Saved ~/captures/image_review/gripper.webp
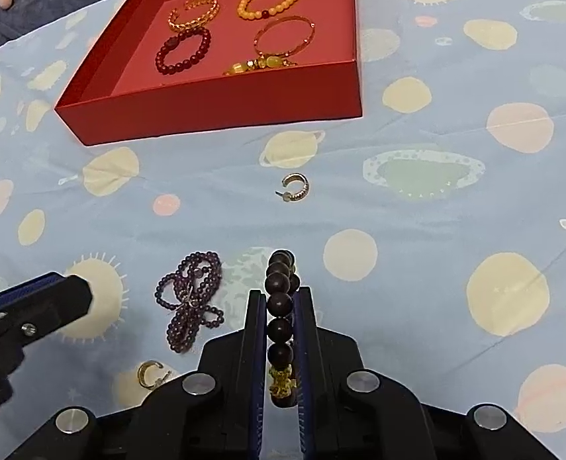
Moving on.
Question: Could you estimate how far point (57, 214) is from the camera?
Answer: ~294 mm

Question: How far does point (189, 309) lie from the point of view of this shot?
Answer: ~222 mm

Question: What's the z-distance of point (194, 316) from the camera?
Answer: ~221 mm

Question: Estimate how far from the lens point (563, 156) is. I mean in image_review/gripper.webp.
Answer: ~209 mm

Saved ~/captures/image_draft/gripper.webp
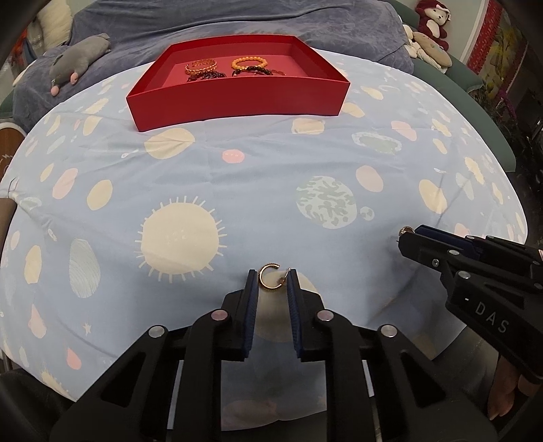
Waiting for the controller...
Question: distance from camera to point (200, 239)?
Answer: ~138 mm

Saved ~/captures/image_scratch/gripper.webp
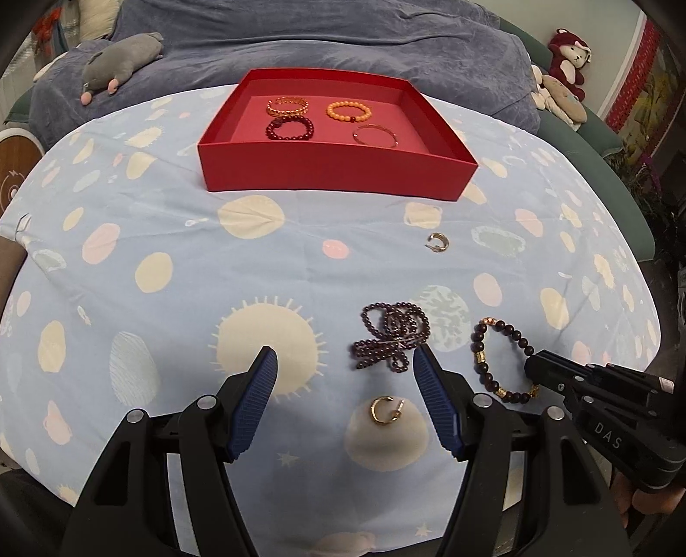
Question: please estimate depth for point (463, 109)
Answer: ~432 mm

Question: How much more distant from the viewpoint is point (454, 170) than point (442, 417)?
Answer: ~129 mm

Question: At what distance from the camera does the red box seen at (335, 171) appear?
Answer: ~202 mm

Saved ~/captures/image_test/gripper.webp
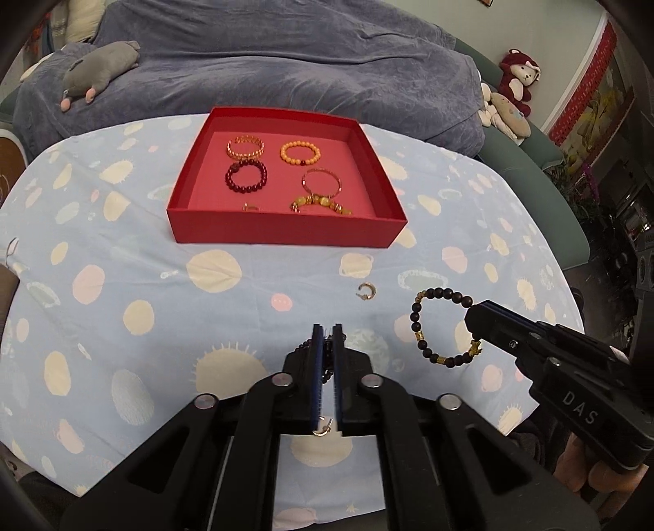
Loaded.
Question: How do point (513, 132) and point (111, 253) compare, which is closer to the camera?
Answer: point (111, 253)

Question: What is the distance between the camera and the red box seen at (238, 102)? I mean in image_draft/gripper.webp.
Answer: ~188 mm

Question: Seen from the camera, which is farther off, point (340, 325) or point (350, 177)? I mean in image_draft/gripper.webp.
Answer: point (350, 177)

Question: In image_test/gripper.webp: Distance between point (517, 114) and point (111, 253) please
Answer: ~2126 mm

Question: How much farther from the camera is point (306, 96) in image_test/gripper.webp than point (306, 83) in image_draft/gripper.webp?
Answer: 542 mm

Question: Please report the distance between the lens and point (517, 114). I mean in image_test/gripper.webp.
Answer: ~1153 mm

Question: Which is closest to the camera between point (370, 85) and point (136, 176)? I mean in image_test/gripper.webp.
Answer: point (136, 176)

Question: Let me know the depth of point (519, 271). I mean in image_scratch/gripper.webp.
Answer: ~211 mm

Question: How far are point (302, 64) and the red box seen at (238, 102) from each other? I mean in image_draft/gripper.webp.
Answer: ~198 mm

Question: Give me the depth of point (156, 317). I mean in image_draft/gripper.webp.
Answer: ~109 mm

